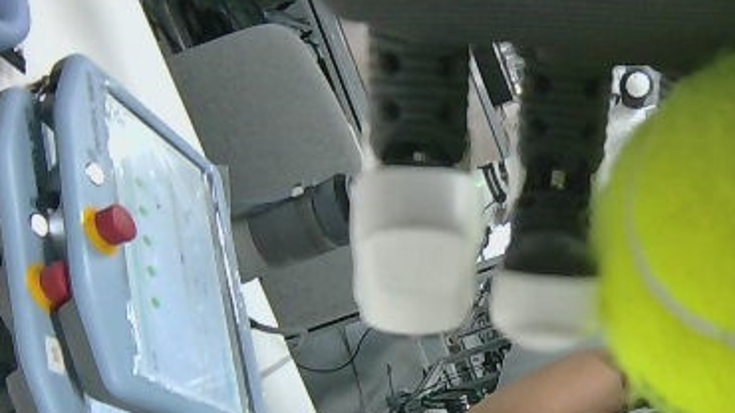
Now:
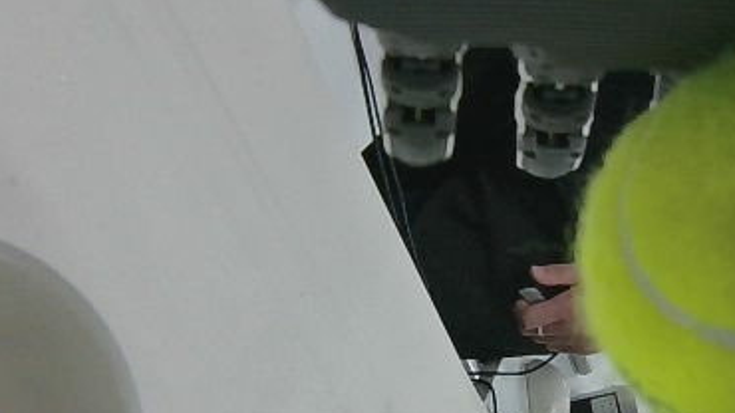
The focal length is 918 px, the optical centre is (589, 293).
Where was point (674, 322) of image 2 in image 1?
moved
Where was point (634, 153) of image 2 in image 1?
moved
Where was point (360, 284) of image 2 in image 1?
out of view
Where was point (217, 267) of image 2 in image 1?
out of view
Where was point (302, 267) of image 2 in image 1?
out of view
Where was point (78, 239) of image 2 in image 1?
out of view
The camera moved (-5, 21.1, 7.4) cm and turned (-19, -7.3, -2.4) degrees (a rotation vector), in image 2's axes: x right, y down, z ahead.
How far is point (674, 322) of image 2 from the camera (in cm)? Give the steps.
In image 1: it moved, so can't triangulate
Estimated depth ≈ 11.2 cm
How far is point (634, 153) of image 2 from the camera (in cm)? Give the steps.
In image 1: it moved, so can't triangulate
Estimated depth ≈ 11.3 cm
